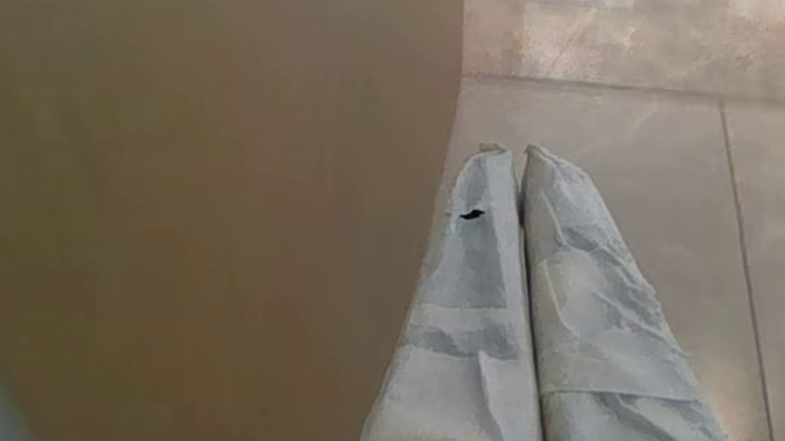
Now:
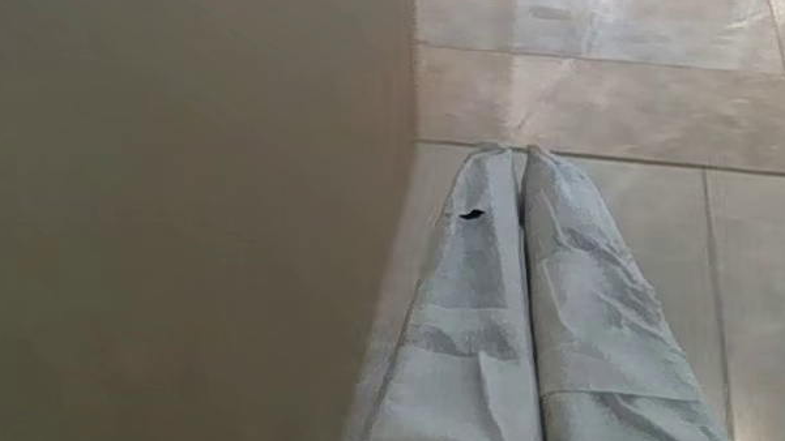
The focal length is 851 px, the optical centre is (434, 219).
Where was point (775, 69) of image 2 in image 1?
[783, 17]
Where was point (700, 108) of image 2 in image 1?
[716, 50]
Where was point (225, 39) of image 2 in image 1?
out of view
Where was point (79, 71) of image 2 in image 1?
out of view
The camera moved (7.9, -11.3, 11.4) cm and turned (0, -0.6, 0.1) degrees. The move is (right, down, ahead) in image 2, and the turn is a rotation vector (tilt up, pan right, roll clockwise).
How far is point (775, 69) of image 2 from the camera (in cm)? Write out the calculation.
Match in image 1: (783, 17)
Lens distortion: small
Without the rotation = (783, 17) rotated by (0, 0.6, -0.1) degrees = (793, 15)
Parallax in y = 15 - 69 = -54 px
Pixels from centre = 15 - 219 = -204 px
Depth = (focal length * move down - pixels from centre * move ahead) / parallax = (851 * (-11.3) - (-204) * 11.4) / (-54) = (-9616.3 - (-2325.6)) / (-54) = -7290.7 / (-54) = 135.0 cm
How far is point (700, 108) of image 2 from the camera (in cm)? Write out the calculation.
Match in image 1: (716, 50)
Lens distortion: small
Without the rotation = (716, 50) rotated by (0, 0.6, -0.1) degrees = (726, 49)
Parallax in y = 49 - 108 = -59 px
Pixels from centre = 49 - 219 = -170 px
Depth = (focal length * move down - pixels from centre * move ahead) / parallax = (851 * (-11.3) - (-170) * 11.4) / (-59) = (-9616.3 - (-1938)) / (-59) = -7678.3 / (-59) = 130.1 cm
